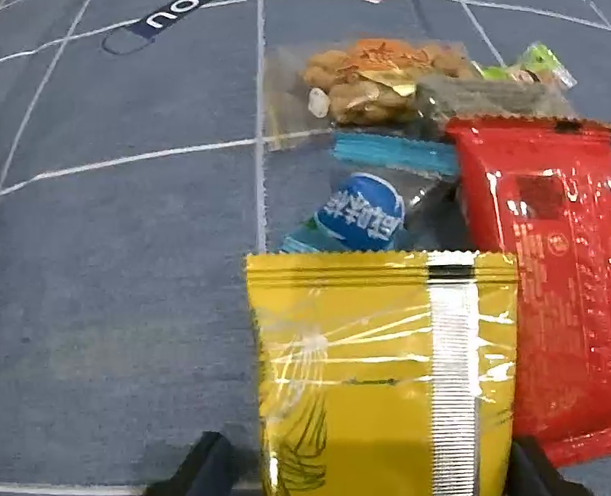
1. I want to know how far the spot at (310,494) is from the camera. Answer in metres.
0.087
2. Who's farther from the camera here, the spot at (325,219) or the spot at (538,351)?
spot at (325,219)
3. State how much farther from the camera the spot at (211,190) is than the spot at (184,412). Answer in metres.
0.041
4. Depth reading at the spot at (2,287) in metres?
0.148
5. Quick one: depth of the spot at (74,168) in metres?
0.175
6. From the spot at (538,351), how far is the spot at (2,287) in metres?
0.190
